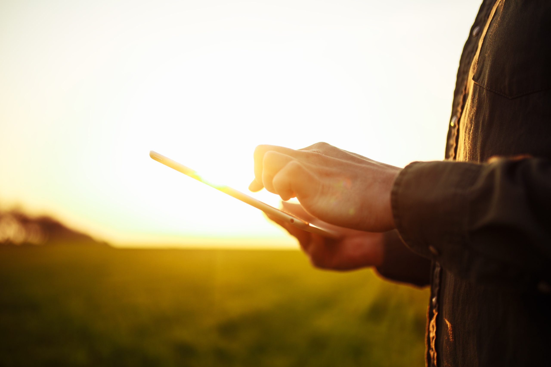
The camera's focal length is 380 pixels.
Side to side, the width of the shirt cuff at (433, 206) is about ninety-five millimetres.
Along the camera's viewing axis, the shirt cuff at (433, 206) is three hundred seventy-eight millimetres out.
